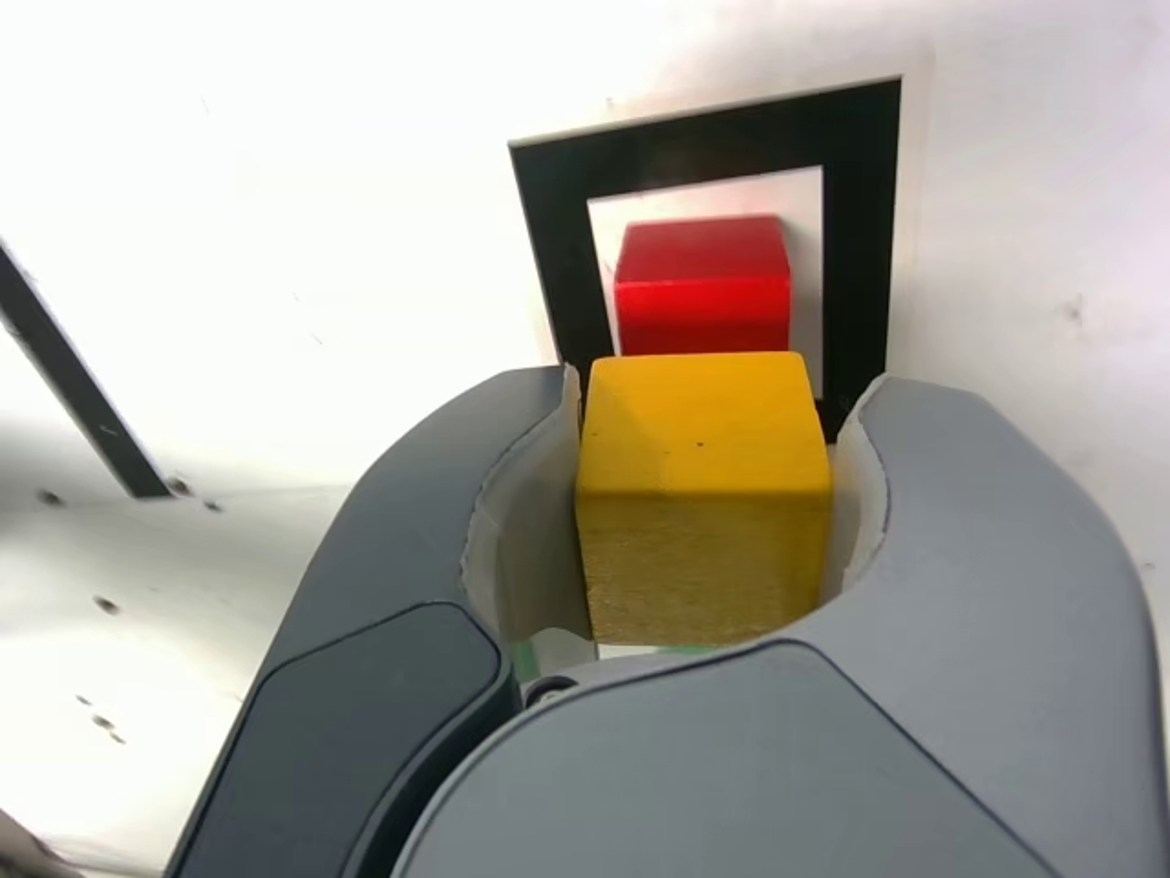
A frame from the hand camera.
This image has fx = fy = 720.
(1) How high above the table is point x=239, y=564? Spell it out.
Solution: zero millimetres
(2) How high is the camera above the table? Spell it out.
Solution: one hundred ninety-four millimetres
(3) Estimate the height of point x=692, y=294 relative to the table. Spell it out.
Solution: forty millimetres
